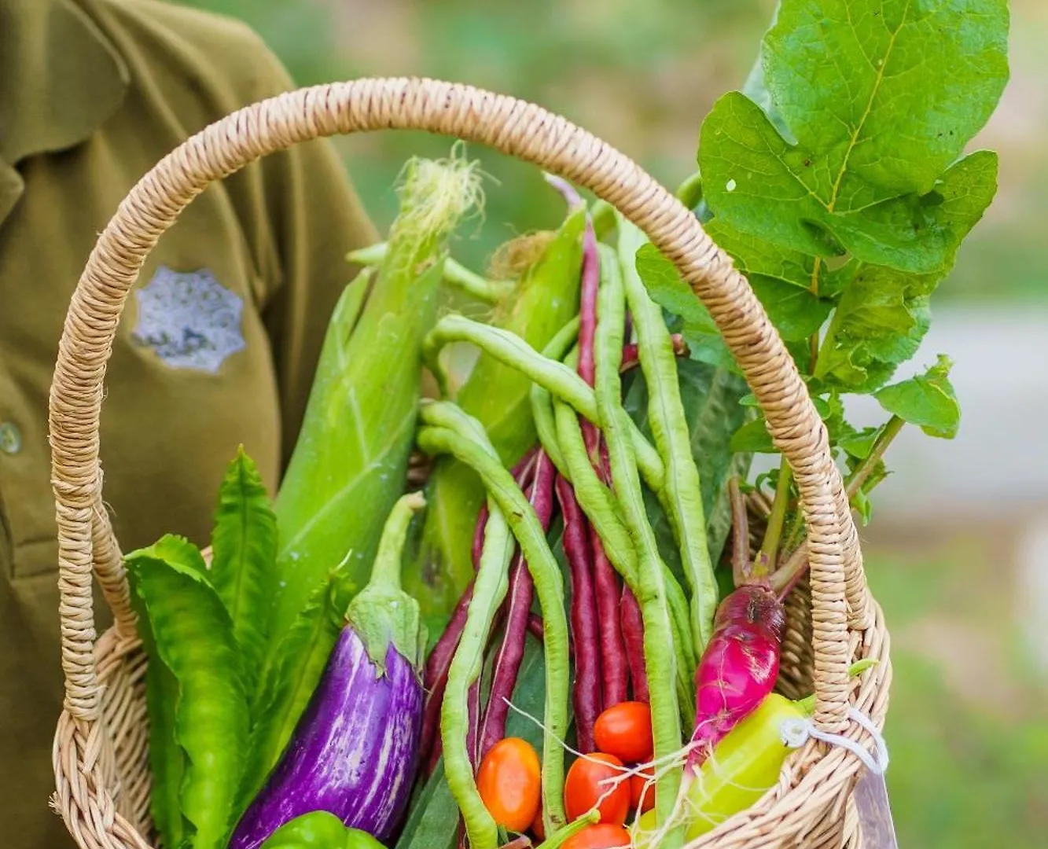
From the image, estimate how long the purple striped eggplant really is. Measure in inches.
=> 6.7 inches
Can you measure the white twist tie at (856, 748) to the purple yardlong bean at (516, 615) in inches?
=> 6.7 inches
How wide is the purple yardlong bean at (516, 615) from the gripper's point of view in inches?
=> 0.4 inches
